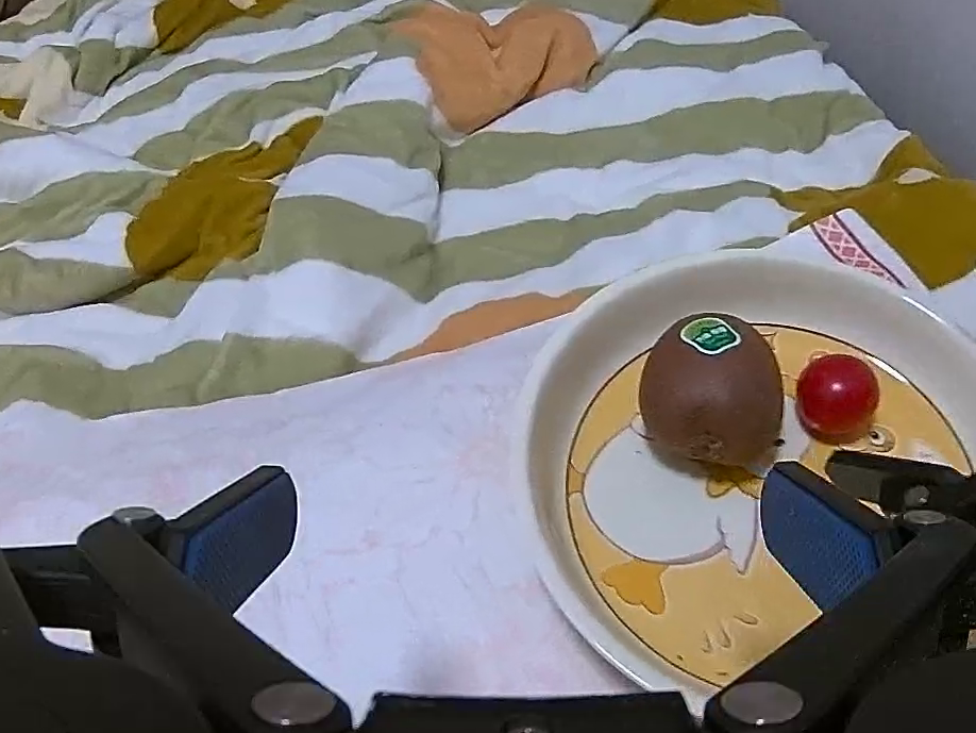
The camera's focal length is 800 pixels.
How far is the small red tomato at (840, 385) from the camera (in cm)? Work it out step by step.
Physical span ≈ 3.6 cm
Endpoints: (822, 443), (850, 353)
Span in the image = √((850 − 822)² + (443 − 353)²) = 94 px
Depth = focal length × physical span ÷ span in the image = 800 × 3.6 ÷ 94 = 30.6 cm
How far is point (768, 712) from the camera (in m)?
0.060
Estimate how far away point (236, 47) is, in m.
0.887
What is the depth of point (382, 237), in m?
0.611
